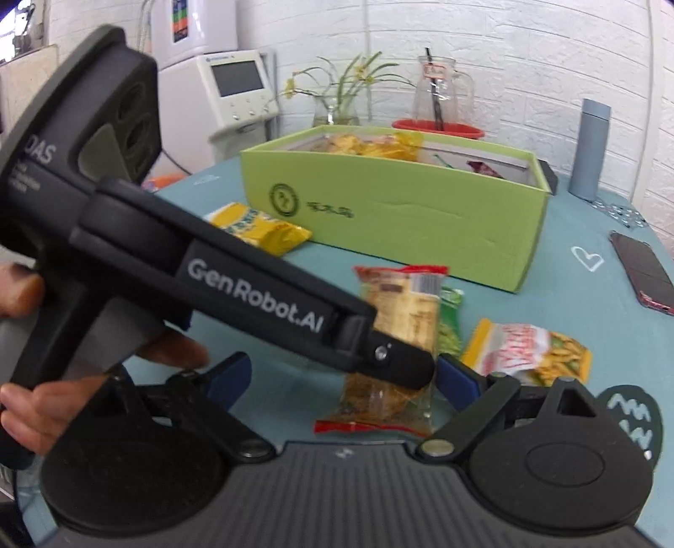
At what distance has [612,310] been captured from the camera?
20.9cm

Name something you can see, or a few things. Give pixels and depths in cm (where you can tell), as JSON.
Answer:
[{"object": "phone", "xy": [645, 269]}, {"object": "grey bottle", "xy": [592, 147], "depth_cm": 38.4}, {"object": "plant vase", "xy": [337, 109], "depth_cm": 61.5}, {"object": "glass jug", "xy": [438, 90]}]

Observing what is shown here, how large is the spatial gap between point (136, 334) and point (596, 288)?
0.350 meters

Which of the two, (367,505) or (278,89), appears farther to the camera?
(278,89)

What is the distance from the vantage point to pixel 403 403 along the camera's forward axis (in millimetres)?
132

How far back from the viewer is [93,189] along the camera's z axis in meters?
0.062

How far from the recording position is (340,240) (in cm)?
29.1

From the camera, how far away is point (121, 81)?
0.067 meters

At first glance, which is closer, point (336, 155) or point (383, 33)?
point (336, 155)

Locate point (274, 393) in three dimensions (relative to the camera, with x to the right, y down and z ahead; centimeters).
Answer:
(-4.3, 6.6, 17.3)

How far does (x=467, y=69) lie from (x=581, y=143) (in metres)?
0.298

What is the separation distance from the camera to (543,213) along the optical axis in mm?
187

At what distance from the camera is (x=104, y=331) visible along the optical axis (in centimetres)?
9.0

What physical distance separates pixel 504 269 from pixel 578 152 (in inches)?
16.30

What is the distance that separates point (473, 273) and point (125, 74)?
25.7 cm

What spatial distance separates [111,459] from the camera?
4.0 cm

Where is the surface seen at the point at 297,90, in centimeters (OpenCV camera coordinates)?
(-12.2, -46.5, 66.1)

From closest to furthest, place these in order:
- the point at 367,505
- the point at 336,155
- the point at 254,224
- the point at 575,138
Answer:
the point at 367,505
the point at 336,155
the point at 254,224
the point at 575,138
